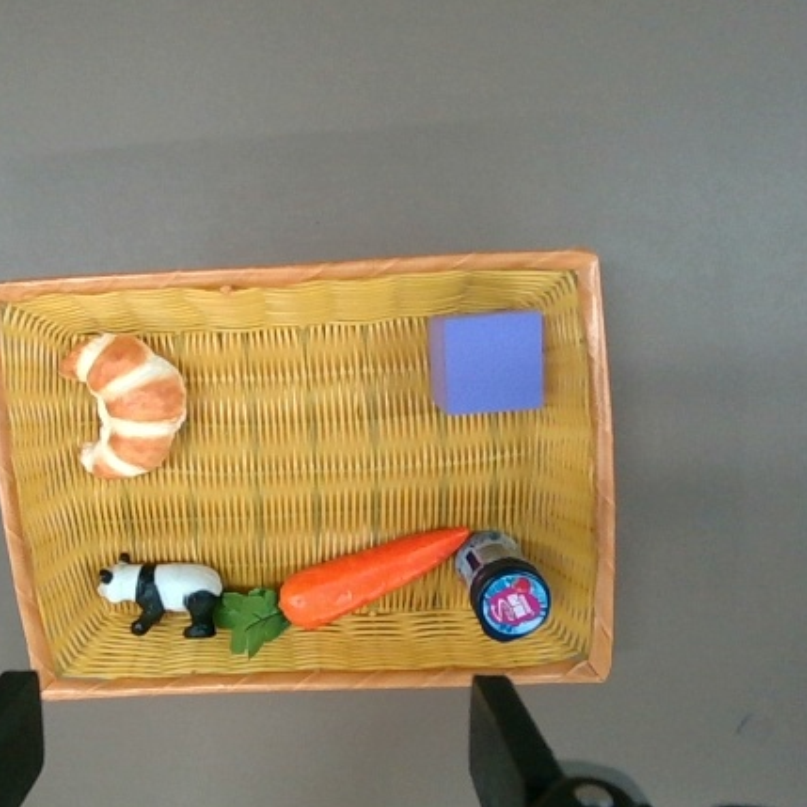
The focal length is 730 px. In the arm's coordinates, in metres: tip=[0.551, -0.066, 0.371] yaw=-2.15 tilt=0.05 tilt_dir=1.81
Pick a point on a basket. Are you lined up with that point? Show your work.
Basket: pixel (315, 454)
Where the gripper would land: (304, 465)
Gap right in the picture ≈ 0.008 m
Gap up in the picture ≈ 0.009 m
Picture right, in the arm's axes = (cos(yaw), sin(yaw)) = (cos(-2.15), sin(-2.15)) = (-0.547, -0.837)
Picture up, in the arm's axes = (-sin(yaw), cos(yaw)) = (0.837, -0.547)
Move = gap right × picture right + gap up × picture up = 0.008 × (-0.547, -0.837) + 0.009 × (0.837, -0.547) = (0.003, -0.012) m
Goal = tip + move = (0.551, -0.066) + (0.003, -0.012) = (0.554, -0.078) m
Distance to move = √(0.003² + (-0.012)²) = 0.012 m
Lined up (within 0.02 m)? 0.012 < 0.02, so yes
